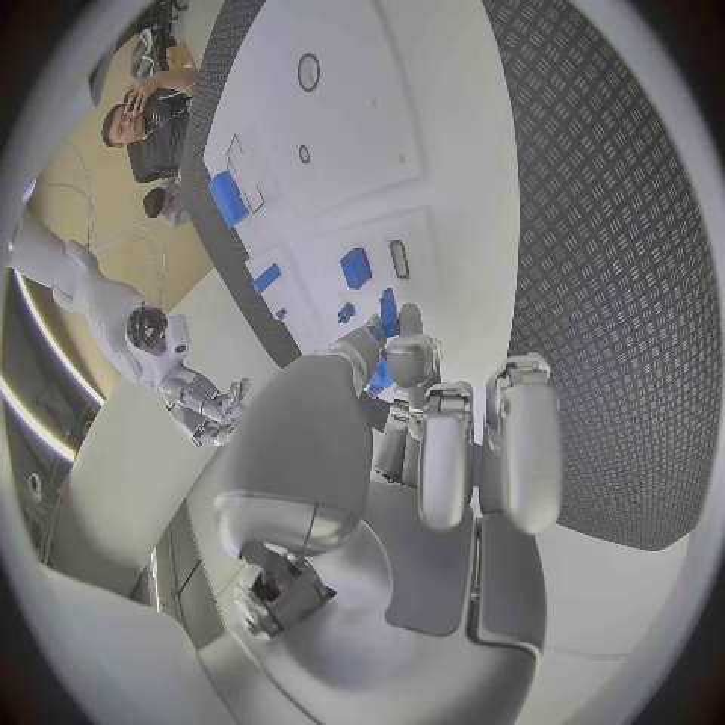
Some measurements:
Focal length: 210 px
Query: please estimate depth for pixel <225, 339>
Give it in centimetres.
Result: 130cm.
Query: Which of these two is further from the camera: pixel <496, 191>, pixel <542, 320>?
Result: Pixel <542, 320> is deeper.
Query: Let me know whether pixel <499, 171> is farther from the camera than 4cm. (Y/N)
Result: Y.
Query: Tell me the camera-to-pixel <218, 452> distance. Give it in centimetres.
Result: 115cm from the camera.
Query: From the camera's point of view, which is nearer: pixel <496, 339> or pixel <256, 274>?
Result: pixel <496, 339>
